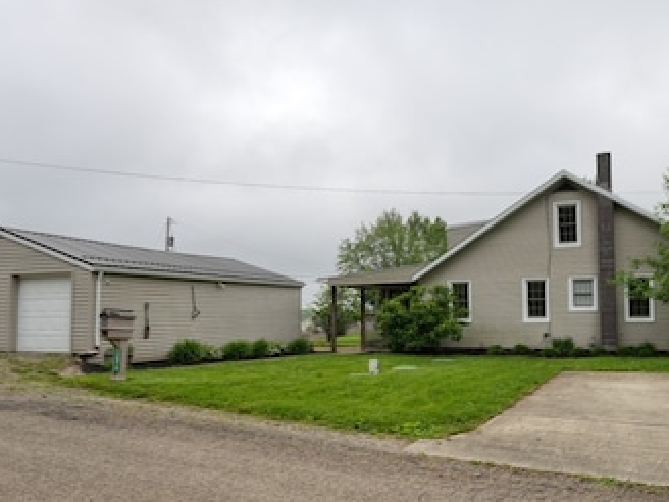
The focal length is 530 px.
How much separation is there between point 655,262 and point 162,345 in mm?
15159

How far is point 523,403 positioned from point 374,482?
15.1 feet

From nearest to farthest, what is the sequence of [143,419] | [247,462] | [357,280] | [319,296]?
[247,462], [143,419], [357,280], [319,296]

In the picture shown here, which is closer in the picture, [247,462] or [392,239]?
[247,462]

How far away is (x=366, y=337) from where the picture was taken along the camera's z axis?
20789 millimetres

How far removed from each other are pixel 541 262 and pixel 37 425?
14.3m

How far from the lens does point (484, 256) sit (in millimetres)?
17944

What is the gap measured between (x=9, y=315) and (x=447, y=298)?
43.2 feet

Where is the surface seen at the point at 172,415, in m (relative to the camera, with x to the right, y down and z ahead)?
(-2.24, 2.39, 8.10)

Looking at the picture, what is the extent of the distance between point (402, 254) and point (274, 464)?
43.6 meters

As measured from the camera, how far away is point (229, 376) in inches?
487

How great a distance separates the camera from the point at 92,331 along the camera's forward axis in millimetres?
15533

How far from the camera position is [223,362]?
58.4 feet

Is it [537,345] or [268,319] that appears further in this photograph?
[268,319]

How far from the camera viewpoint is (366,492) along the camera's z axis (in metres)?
4.48

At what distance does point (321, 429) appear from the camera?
6990mm

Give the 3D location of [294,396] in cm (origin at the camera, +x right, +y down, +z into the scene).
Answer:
(-59, 246, 904)

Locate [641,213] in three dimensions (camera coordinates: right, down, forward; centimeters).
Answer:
(975, -120, 1543)

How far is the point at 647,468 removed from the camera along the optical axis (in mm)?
4817

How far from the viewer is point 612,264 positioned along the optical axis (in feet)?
51.2

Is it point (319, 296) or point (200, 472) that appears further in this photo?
point (319, 296)

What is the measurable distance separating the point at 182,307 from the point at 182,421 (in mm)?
11042

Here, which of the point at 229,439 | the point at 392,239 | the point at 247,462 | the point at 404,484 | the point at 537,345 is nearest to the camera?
the point at 404,484
